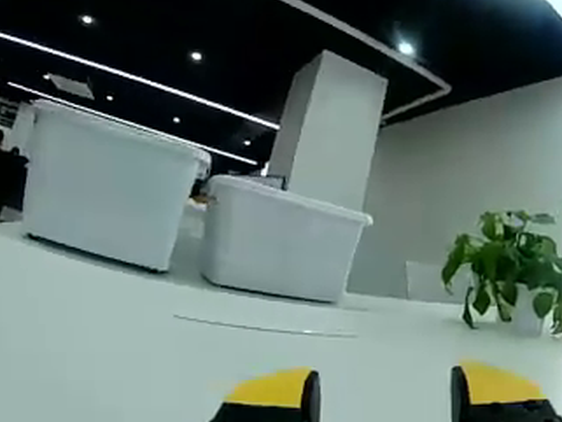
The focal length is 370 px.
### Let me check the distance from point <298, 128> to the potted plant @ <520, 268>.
~2.56 m

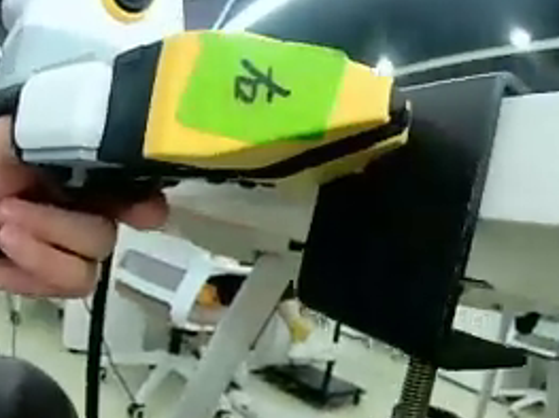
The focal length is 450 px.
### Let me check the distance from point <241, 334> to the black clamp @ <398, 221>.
~0.63 m

